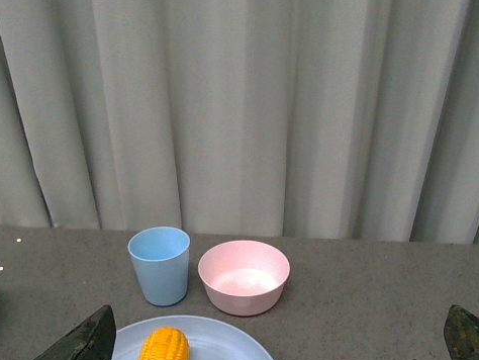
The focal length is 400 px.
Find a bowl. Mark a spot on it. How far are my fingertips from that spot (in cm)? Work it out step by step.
Where the fingertips would meet: pixel (270, 315), depth ≈ 10.0 cm
Bowl: pixel (244, 273), depth ≈ 58.2 cm
Ahead = object depth − fingertip depth = 58.2 − 10.0 = 48.2 cm
Right of the fingertips ≈ -0.1 cm
Down from the fingertips ≈ 4.7 cm
Straight-line distance = √(ahead² + right² + down²) = √(48.2² + (-0.1)² + 4.7²) = 48.4 cm
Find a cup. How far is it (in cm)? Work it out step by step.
Pixel: (159, 250)
Opposite edges: (158, 227), (158, 305)
Apparent span = 305 − 227 = 78 px
Real span ≈ 10.5 cm
Distance = focal length × real span / apparent span = 400 × 10.5 / 78 = 53.8 cm
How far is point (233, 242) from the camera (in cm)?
57.9
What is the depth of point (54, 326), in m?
0.504
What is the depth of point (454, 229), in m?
0.662
